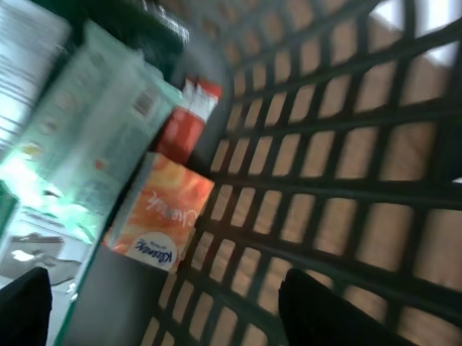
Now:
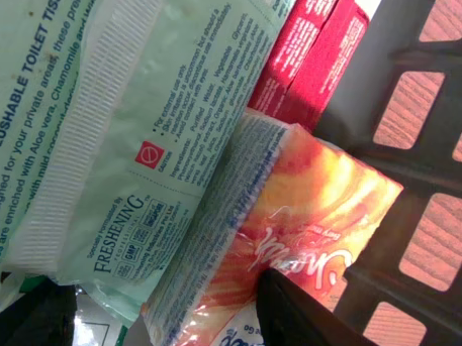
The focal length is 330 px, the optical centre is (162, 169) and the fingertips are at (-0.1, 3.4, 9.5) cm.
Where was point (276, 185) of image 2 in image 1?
[153, 174]
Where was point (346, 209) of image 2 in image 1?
[188, 189]
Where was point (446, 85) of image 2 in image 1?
[229, 146]
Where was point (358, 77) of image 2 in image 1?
[204, 144]
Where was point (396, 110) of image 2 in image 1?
[217, 156]
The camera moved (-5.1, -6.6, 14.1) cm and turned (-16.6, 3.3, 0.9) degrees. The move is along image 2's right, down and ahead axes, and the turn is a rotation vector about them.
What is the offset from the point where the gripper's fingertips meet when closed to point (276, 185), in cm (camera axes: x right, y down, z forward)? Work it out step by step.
Same point in image 1: (153, 174)
Lens distortion: small
Corrected for the turn = (153, 174) rotated by (16.6, -3.3, -0.9) degrees = (132, 76)
Parallax in x = 132 - 276 = -144 px
Pixels from centre = 132 - 162 = -30 px
Depth = (focal length * move right - pixels from centre * move ahead) / parallax = (330 * (-5.1) - (-30) * 14.1) / (-144) = (-1683 - (-423)) / (-144) = -1260 / (-144) = 8.8 cm
Right of the camera = (x - centre x) * depth / focal length = (276 - 162) * 8.8 / 330 = 3.0 cm
Down from the camera = (y - centre y) * depth / focal length = (185 - 169) * 8.8 / 330 = 0.4 cm
Offset = (right, down, depth) - fingertips = (3.0, 0.4, 8.8) - (-0.1, 3.4, 9.5) = (3.1, -3.0, -0.7) cm
Is that point where the fingertips would close? no
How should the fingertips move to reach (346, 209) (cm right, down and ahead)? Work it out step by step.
Same point in image 1: (188, 189)
Lens distortion: small
Corrected for the turn = (188, 189) rotated by (16.6, -3.3, -0.9) degrees = (169, 92)
Parallax in x = 169 - 346 = -177 px
Pixels from centre = 169 - 162 = 7 px
Depth = (focal length * move right - pixels from centre * move ahead) / parallax = (330 * (-5.1) - 7 * 14.1) / (-177) = (-1683 - 98.7) / (-177) = -1781.7 / (-177) = 10.1 cm
Right of the camera = (x - centre x) * depth / focal length = (346 - 162) * 10.1 / 330 = 5.6 cm
Down from the camera = (y - centre y) * depth / focal length = (209 - 169) * 10.1 / 330 = 1.2 cm
Offset = (right, down, depth) - fingertips = (5.6, 1.2, 10.1) - (-0.1, 3.4, 9.5) = (5.7, -2.2, 0.6) cm
Is that point where the fingertips would close? no
